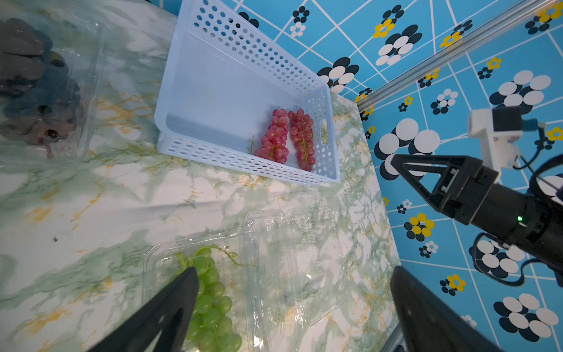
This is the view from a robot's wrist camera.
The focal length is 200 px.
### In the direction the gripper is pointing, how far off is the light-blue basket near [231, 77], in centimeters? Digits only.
38.0

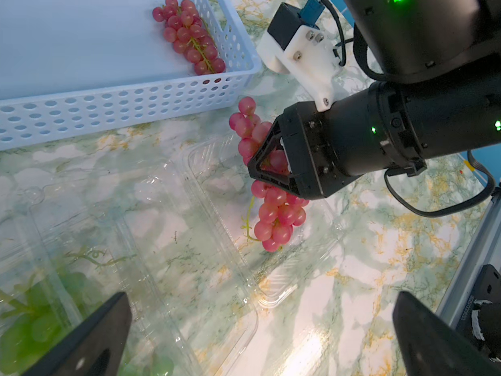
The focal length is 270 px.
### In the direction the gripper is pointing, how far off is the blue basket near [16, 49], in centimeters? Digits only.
26.9

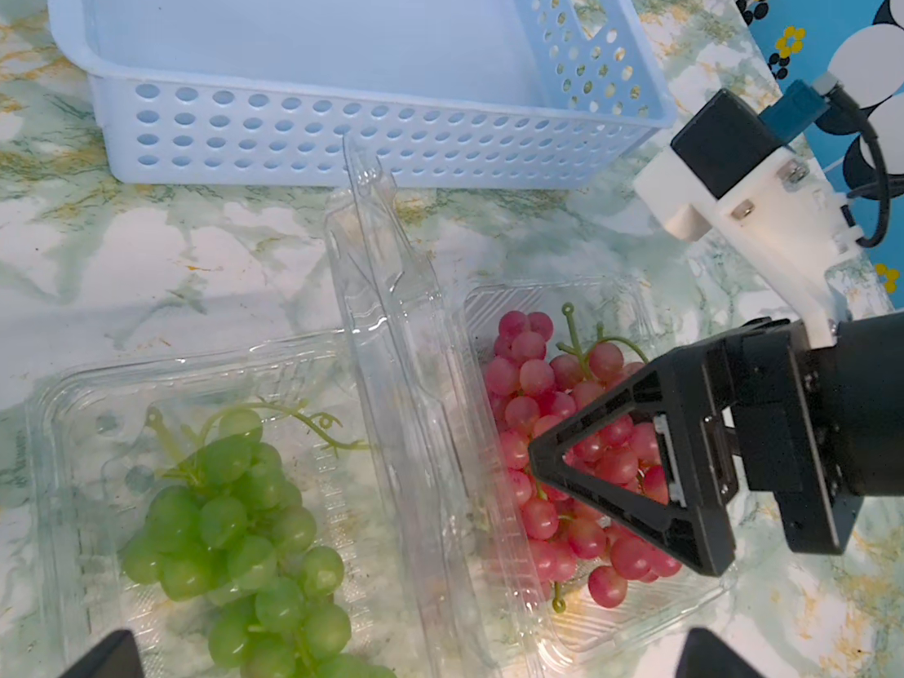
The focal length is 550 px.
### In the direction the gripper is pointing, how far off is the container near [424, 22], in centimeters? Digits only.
40.1

